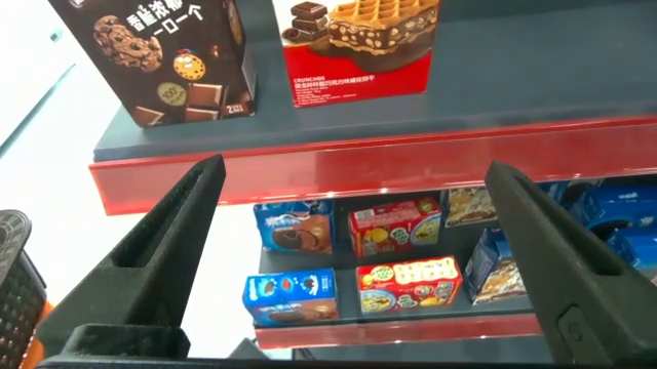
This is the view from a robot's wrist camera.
Operator: With respect to the brown box at pixel (x=165, y=45), what is the relative position of the wafer box at pixel (x=356, y=41) along the camera's left/right, up/down and forward/back axes?
Robot: Right 14.1 centimeters, up 0.1 centimeters, back 0.4 centimeters.
Operator: If someone dragged the red box at pixel (x=407, y=285) to the wafer box at pixel (x=356, y=41), would that drag bring the object closer to the camera or farther from it?
Robot: Closer.
Operator: Is the red box at pixel (x=407, y=285) found to the left or right of the brown box at pixel (x=165, y=45) in this wrist-cam image?
Robot: Right.
Operator: In the image, is the red box at pixel (x=407, y=285) down or up with respect to the wafer box at pixel (x=356, y=41)?
Robot: Down.
